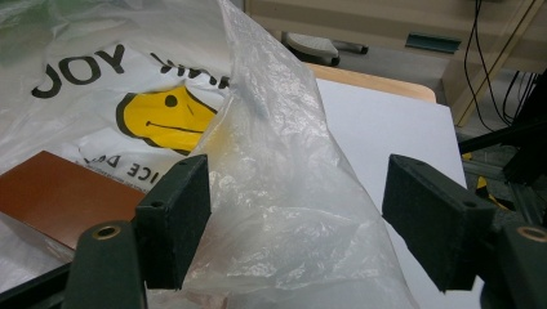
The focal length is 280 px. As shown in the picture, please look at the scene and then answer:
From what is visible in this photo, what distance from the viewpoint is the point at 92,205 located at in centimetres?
16.8

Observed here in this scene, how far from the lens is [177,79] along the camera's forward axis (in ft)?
0.740

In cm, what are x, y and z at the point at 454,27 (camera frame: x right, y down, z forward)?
(76.8, -53.6, 117.4)

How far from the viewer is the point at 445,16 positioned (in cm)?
115.9

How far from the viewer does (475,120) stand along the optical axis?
1.441 meters

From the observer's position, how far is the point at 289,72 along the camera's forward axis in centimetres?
13.4

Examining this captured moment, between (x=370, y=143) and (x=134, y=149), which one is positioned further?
(x=370, y=143)

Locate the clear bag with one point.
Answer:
[284,193]

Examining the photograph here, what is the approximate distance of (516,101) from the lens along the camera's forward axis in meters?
1.361

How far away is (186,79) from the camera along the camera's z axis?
22.3 cm

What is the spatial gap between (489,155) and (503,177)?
0.149 metres

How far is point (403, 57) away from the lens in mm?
2026

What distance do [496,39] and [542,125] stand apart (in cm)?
40.8

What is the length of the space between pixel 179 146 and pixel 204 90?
0.076m

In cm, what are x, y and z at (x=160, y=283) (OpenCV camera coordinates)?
(-2.8, 3.3, 7.1)

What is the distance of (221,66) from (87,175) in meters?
0.116

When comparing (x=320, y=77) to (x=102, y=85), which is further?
(x=320, y=77)

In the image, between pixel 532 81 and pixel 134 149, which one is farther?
pixel 532 81
